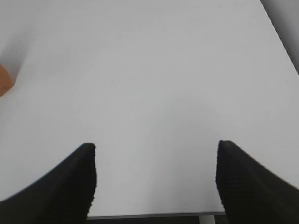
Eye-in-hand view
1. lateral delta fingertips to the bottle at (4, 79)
26.2 centimetres to the left
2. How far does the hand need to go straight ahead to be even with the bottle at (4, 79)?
32.0 centimetres
